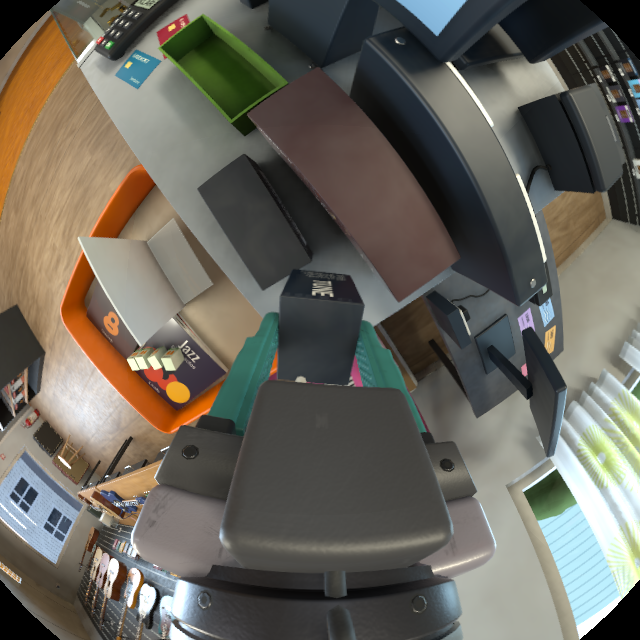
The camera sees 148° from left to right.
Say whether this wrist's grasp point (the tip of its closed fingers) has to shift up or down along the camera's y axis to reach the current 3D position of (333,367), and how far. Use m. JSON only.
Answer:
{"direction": "down", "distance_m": 0.026}

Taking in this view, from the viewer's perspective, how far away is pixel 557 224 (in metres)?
1.088

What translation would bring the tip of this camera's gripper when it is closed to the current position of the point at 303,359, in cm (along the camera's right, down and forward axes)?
(-0.9, 2.0, -1.3)

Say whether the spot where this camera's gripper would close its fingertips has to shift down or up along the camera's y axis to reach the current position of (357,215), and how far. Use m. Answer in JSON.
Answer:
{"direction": "up", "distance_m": 0.083}

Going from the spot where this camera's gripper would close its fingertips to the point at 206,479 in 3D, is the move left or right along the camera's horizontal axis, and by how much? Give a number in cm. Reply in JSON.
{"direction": "left", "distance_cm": 2.5}

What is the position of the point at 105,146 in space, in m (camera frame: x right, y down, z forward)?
(-1.394, -1.127, 0.887)

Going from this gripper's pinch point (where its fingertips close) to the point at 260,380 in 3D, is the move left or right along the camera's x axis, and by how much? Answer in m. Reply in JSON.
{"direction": "left", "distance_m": 0.024}

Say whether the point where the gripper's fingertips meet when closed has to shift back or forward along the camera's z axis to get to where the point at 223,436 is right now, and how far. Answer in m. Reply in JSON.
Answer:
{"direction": "back", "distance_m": 0.111}

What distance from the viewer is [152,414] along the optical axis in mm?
656

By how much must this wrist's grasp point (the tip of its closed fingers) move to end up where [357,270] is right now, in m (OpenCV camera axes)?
(0.046, -0.064, 0.123)

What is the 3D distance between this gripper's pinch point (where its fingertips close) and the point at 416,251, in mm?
100

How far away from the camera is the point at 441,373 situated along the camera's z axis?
4.632ft

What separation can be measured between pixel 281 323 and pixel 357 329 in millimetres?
45

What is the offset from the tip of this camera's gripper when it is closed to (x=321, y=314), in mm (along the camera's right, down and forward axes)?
(2, -8, -26)

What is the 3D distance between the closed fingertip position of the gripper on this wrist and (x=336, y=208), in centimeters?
8.9

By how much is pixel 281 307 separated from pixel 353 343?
0.049 metres

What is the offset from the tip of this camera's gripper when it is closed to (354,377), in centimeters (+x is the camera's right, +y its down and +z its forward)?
(8.5, 13.5, 42.1)

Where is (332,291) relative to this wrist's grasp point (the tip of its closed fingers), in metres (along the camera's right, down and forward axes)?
(0.009, -0.023, -0.013)

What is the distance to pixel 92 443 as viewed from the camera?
2193 millimetres

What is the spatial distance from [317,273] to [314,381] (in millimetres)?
85
